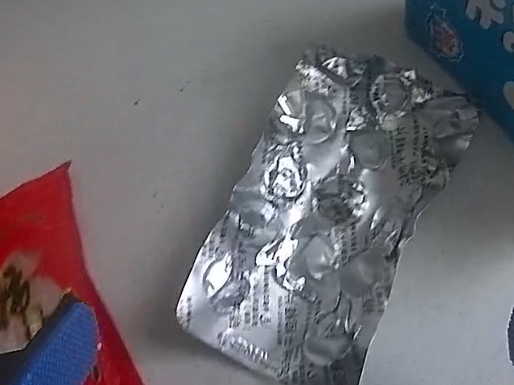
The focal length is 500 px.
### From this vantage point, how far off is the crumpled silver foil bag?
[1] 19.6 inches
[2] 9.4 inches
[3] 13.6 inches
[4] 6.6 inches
4

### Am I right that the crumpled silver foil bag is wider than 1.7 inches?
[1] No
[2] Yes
2

